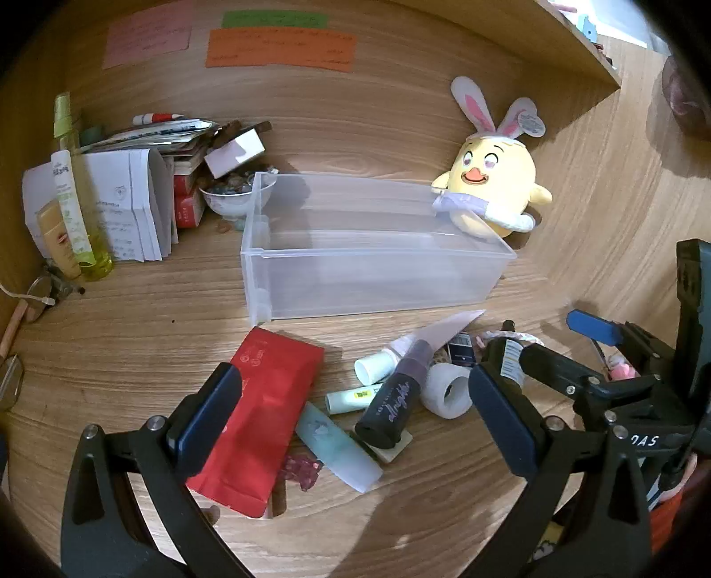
For this image, determine the depth of the white tape roll at pixel (449, 389). (Unit: centimetres)
17.3 cm.
I need to know which is nearer the camera, the red pouch at pixel (262, 418) or the bowl at pixel (236, 196).
The red pouch.
Which is closer to where the photo was taken from, the pale blue tube at pixel (338, 449) or point (296, 206)?
The pale blue tube at pixel (338, 449).
How much distance separates the camera from point (447, 463)? (Unit: centimetres)
15.8 cm.
is point (540, 387) more distant from the lens than point (356, 412)
Answer yes or no.
Yes.
